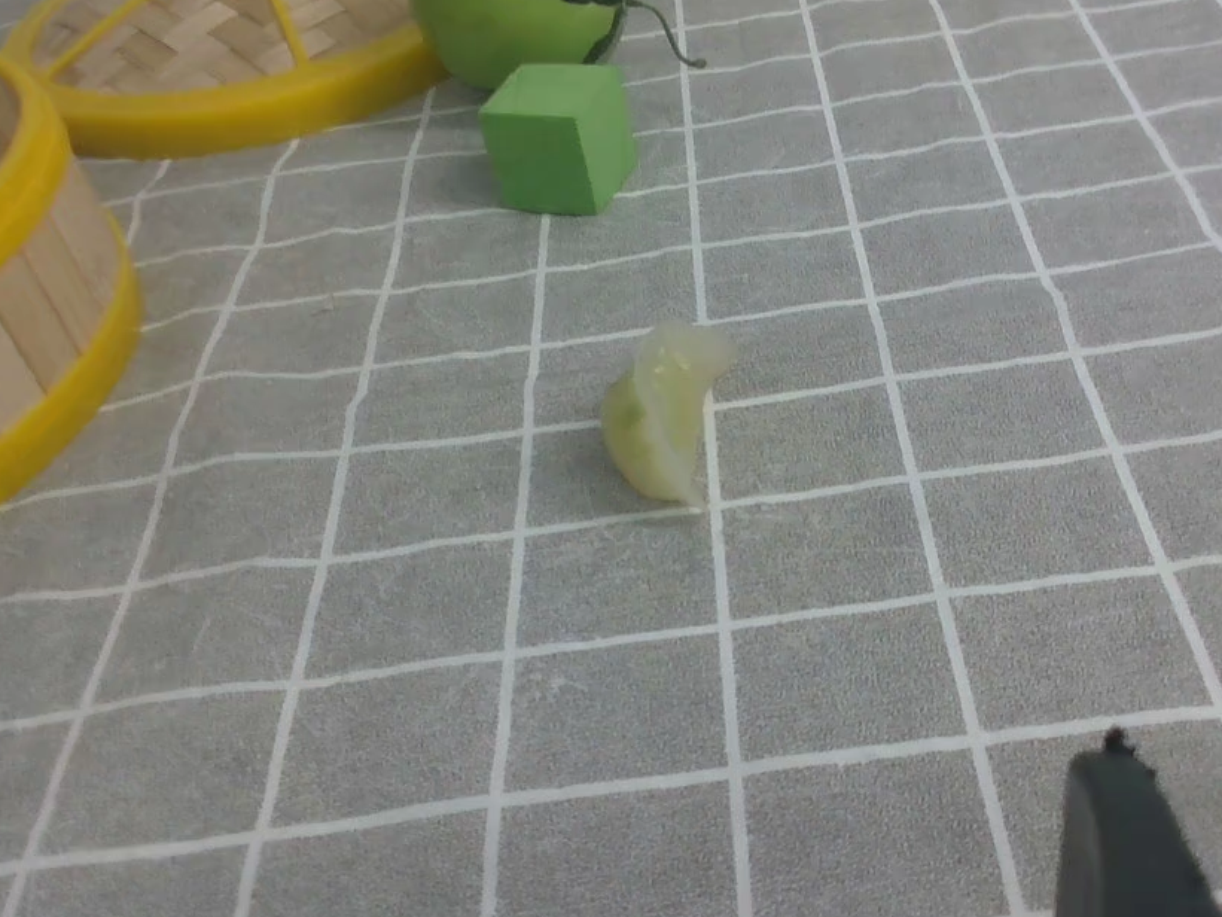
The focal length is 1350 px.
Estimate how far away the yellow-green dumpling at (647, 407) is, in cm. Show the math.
True size: about 2.7 cm
Opposite edges: (602, 399), (705, 418)
Size in pixels = sqrt((705 - 602)^2 + (418 - 399)^2) = 105 px
Distance = focal length * true size / size in pixels = 1350 * 2.7 / 105 = 34.7 cm
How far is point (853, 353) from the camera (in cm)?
36.5
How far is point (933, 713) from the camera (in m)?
0.28
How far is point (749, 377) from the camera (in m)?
0.36
